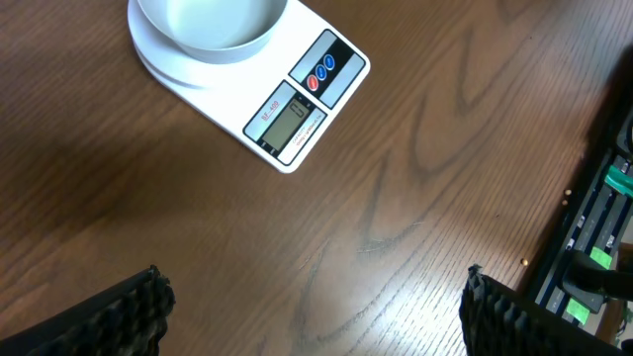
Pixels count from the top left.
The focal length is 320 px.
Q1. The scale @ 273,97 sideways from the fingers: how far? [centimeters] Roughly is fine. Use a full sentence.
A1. I need to move sideways to line up with the scale @ 273,97, and the move is 4 centimeters to the left.

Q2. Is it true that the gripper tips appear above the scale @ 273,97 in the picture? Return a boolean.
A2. False.

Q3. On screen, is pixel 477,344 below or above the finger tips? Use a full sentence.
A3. Pixel 477,344 appears below the finger tips in the shot.

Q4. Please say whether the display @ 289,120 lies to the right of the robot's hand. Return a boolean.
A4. False

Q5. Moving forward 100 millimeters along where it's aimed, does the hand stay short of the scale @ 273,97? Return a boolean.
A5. True

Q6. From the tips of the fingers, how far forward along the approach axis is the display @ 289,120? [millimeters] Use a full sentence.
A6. Along where the gripper points, the separation between its tips and the display @ 289,120 is 233 millimeters.

